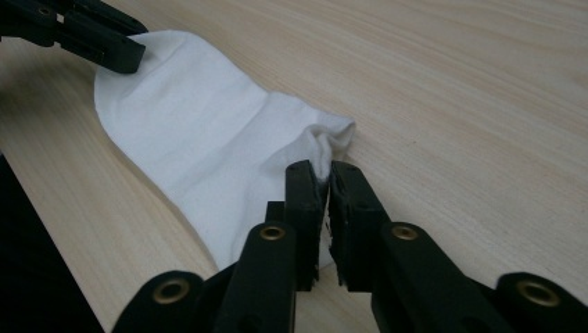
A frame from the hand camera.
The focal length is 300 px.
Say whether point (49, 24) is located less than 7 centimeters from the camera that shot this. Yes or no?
no

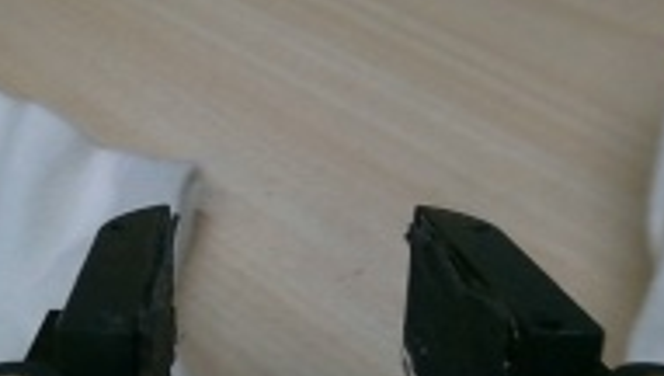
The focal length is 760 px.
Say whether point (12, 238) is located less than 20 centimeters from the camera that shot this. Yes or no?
yes

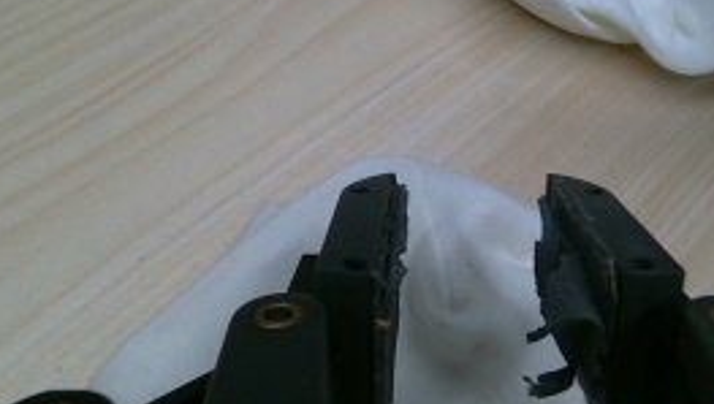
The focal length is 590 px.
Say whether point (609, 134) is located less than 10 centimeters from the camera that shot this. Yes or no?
no

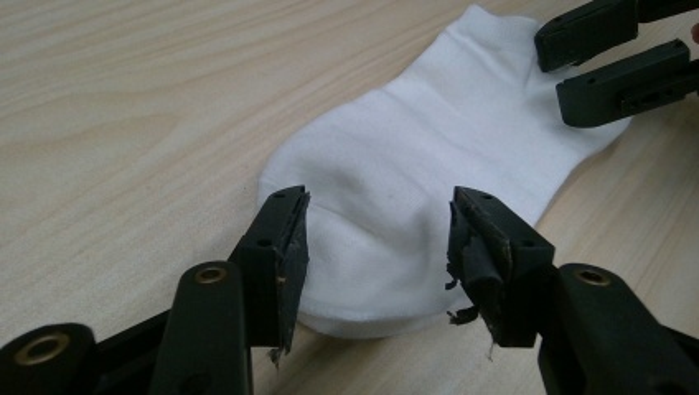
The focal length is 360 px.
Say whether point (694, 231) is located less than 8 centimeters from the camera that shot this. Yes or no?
no

